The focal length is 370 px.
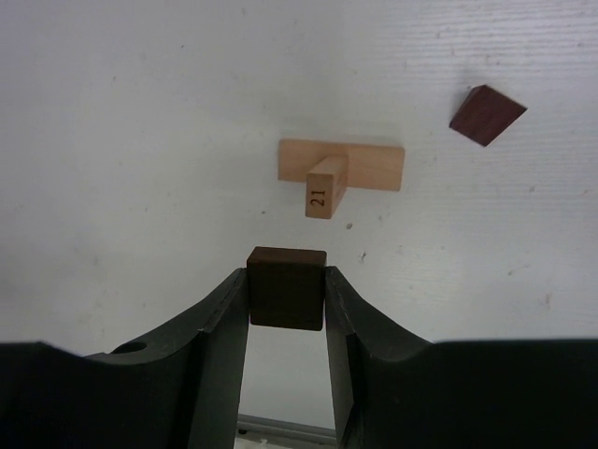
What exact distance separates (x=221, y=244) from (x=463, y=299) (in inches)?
7.99

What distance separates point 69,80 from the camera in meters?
0.306

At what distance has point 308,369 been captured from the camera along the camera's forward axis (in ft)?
1.116

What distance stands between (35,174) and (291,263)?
1.068ft

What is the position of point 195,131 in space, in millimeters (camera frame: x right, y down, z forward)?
(-84, -76, 295)

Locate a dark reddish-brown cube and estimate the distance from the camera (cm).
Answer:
(287, 287), 14.4 cm

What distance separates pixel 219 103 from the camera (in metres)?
0.283

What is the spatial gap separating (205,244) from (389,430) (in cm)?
28.7

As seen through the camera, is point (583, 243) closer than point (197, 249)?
Yes

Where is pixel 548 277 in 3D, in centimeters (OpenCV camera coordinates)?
(18.0, 3.7, 26.7)

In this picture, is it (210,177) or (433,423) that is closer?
(433,423)

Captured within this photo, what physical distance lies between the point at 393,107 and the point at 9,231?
390 mm

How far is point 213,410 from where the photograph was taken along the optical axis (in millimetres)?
85

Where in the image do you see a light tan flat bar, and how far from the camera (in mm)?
(369, 166), 259 mm

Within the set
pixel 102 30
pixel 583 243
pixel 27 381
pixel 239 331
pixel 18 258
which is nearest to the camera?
pixel 27 381

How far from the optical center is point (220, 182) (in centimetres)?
30.3

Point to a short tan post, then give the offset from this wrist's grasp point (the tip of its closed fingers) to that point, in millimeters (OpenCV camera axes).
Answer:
[327, 187], offset (19, -40, 44)

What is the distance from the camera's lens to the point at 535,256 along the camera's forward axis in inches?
10.42

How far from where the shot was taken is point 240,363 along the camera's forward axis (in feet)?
0.399

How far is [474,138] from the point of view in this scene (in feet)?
0.818
